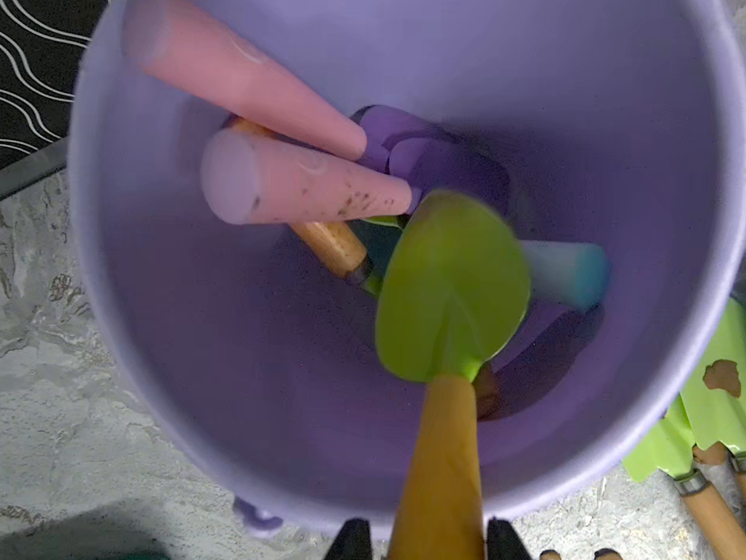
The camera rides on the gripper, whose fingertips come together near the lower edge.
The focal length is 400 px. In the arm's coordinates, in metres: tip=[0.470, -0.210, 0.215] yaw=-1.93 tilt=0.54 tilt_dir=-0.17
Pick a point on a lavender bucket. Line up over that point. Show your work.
Lavender bucket: at (643, 166)
Spot straight below the gripper: (433, 546)
Error right in the picture ≈ 0.070 m
Error up in the picture ≈ 0.104 m
Picture right, in the arm's axes = (cos(yaw), sin(yaw)) = (cos(-1.93), sin(-1.93)) = (-0.352, -0.936)
Picture up, in the arm's axes = (-sin(yaw), cos(yaw)) = (0.936, -0.352)
Move = error right × picture right + error up × picture up = 0.070 × (-0.352, -0.936) + 0.104 × (0.936, -0.352) = (0.073, -0.102) m
Target = tip + move = (0.470, -0.210) + (0.073, -0.102) = (0.543, -0.312) m
Length of the move = √(0.073² + (-0.102)²) = 0.125 m
Lined up to begin with (within 0.02 m)? 0.125 ≥ 0.02, so no
